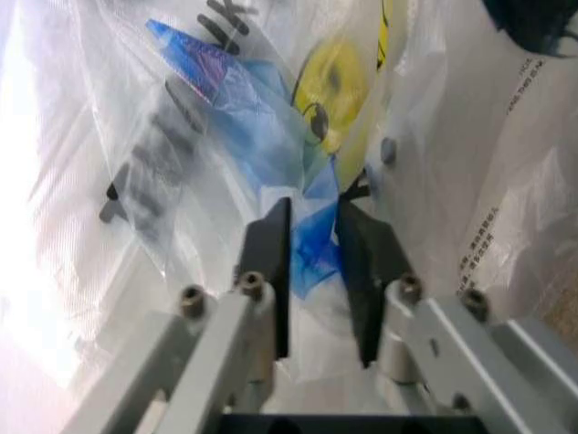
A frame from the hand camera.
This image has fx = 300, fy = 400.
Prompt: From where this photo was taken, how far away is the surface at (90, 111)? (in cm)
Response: I'd say 15.9 cm.

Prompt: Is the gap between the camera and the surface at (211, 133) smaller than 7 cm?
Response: No.

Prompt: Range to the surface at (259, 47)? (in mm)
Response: 196 mm, roughly.

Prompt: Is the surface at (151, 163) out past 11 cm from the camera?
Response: Yes.

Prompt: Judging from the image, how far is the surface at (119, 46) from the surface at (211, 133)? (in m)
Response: They're about 0.063 m apart.

